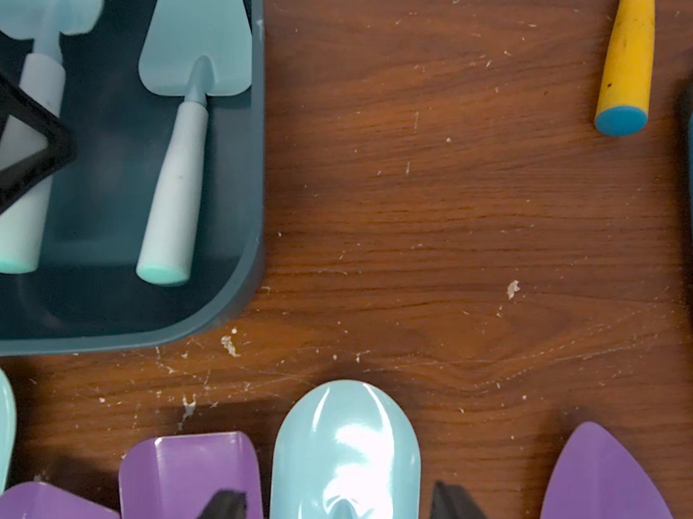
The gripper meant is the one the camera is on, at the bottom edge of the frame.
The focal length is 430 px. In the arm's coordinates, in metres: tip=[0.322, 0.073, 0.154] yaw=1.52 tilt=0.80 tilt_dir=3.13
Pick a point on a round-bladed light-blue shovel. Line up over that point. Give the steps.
Round-bladed light-blue shovel: pixel (345, 468)
Where the gripper would land: (341, 469)
Gap right in the image: about 0.002 m
Gap up in the image: about 0.000 m
Image right, in the arm's axes = (cos(yaw), sin(yaw)) = (cos(1.52), sin(1.52)) = (0.051, 0.999)
Image up, in the arm's axes = (-sin(yaw), cos(yaw)) = (-0.999, 0.051)
Move = gap right * image right + gap up * image up = 0.002 * (0.051, 0.999) + 0.000 * (-0.999, 0.051) = (0.000, 0.002) m
New position = tip + move = (0.322, 0.073) + (0.000, 0.002) = (0.322, 0.075) m
Distance to move = sqrt(0.000^2 + 0.002^2) = 0.002 m
Lined up before the move (within 0.02 m)? 0.002 < 0.02, so yes
